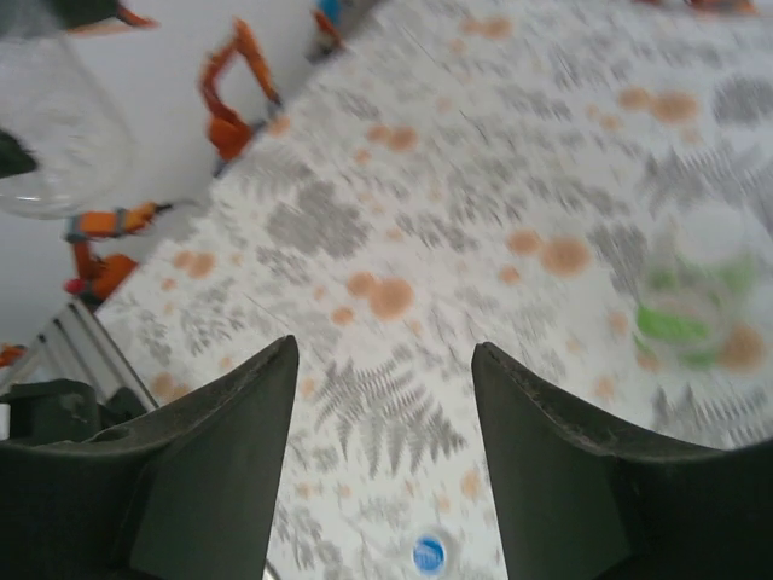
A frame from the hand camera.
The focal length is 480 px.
If I push the blurred green-tinted bottle seen at (x=691, y=296) from its left side, will it move away from the centre or toward the centre of the photo?
away from the centre
Which way could the blue cap seen at (x=425, y=555) slide in the image and risk hitting the blurred green-tinted bottle seen at (x=691, y=296), left or right?
right
